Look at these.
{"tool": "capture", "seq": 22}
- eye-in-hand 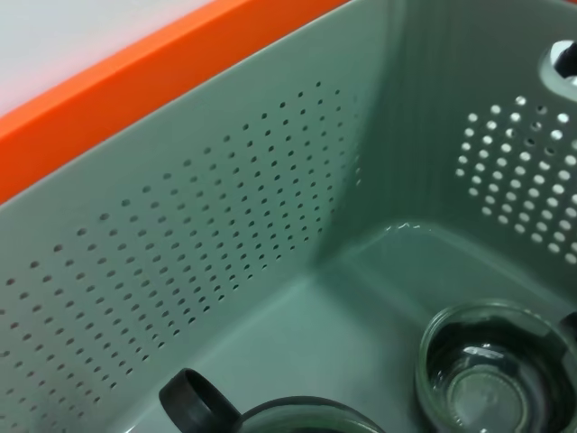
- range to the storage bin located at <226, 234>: 271mm
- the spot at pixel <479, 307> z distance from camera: 277mm
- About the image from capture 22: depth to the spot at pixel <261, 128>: 244mm
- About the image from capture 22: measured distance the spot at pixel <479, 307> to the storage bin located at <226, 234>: 131mm
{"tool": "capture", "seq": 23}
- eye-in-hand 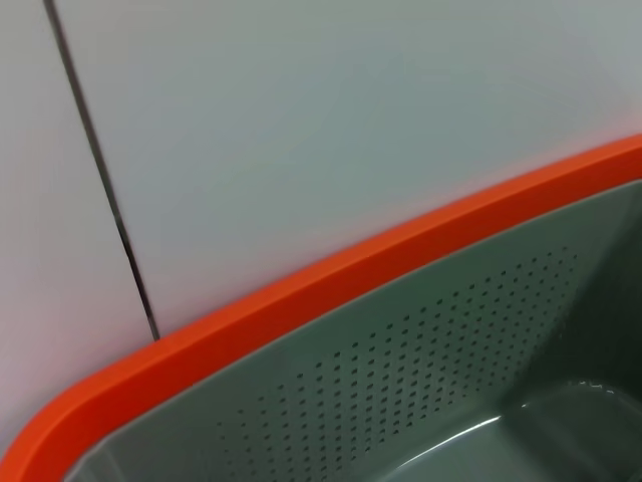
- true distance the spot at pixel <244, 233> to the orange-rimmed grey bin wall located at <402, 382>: 141mm
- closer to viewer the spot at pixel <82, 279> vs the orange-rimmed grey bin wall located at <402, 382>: The spot at pixel <82, 279>
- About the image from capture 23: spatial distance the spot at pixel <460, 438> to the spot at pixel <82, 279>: 280mm
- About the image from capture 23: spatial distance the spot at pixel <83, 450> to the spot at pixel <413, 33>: 191mm
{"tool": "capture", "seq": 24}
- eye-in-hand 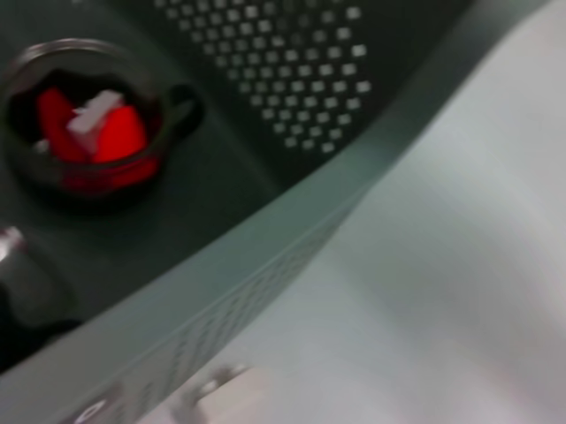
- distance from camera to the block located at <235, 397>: 231mm
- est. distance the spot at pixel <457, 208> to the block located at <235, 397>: 187mm
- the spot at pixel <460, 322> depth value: 295mm
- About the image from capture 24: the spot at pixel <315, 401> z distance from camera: 253mm
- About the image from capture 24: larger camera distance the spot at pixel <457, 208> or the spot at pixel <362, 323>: The spot at pixel <457, 208>
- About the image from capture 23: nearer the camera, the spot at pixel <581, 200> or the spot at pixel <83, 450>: The spot at pixel <83, 450>
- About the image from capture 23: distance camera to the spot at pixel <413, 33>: 219mm
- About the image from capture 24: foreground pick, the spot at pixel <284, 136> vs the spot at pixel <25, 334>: The spot at pixel <25, 334>
